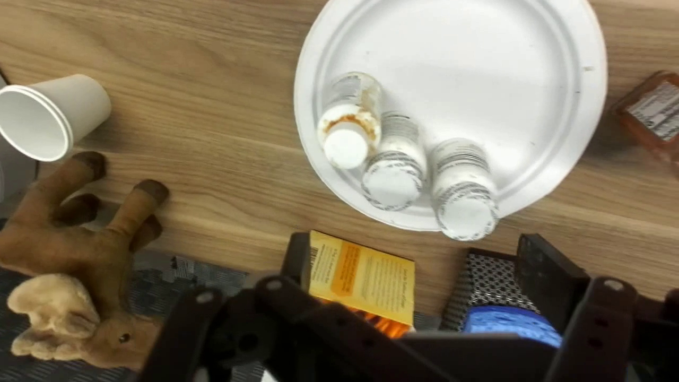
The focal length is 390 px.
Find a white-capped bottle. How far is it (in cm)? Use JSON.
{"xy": [350, 125], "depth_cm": 23.0}
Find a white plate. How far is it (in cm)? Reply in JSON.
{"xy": [486, 65], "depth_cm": 28.1}
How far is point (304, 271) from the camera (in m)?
0.130
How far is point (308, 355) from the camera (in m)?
0.094
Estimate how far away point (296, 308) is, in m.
0.103
